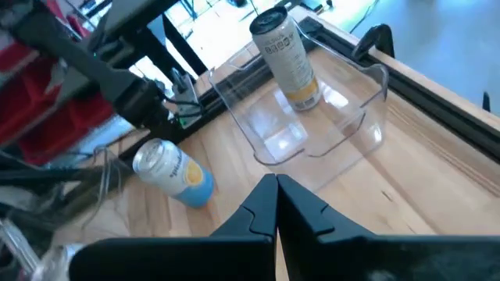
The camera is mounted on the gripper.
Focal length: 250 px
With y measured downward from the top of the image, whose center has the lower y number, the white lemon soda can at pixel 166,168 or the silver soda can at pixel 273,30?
The silver soda can.

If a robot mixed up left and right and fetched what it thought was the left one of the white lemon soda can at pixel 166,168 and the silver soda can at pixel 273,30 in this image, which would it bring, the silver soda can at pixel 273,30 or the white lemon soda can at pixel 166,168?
The silver soda can.

